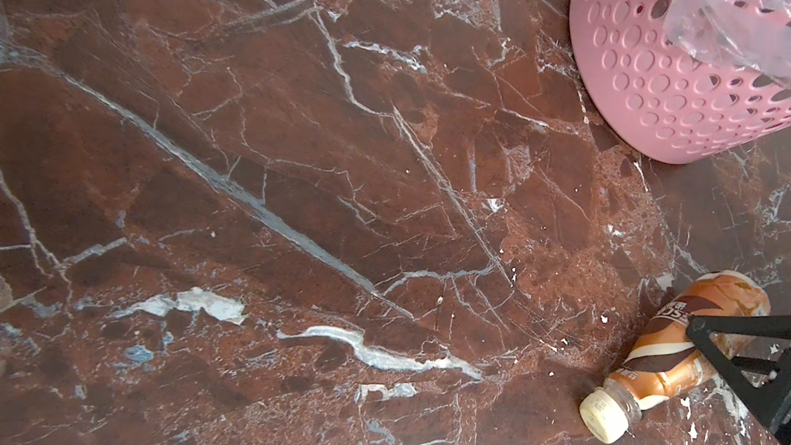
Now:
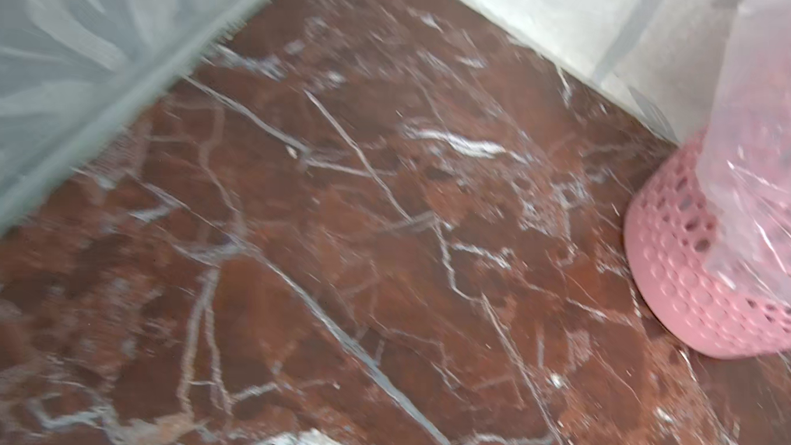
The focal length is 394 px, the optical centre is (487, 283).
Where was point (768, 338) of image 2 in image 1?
[730, 126]
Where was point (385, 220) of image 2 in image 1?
[237, 8]
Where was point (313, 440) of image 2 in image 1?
[196, 299]
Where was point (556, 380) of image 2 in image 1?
[493, 204]
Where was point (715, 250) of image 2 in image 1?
[676, 4]
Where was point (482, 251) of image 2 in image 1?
[385, 49]
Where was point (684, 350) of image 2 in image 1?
[636, 159]
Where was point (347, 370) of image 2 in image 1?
[222, 213]
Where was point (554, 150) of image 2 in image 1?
out of view
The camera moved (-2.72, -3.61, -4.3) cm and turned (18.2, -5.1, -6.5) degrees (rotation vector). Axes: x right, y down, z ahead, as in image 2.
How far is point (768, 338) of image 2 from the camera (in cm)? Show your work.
Same point in image 1: (730, 126)
Lens distortion: small, but non-square pixels can throw off triangulation
Estimated depth ≈ 32.6 cm
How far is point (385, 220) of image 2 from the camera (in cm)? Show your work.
Same point in image 1: (237, 8)
Lens distortion: small, but non-square pixels can throw off triangulation
Estimated depth ≈ 32.8 cm
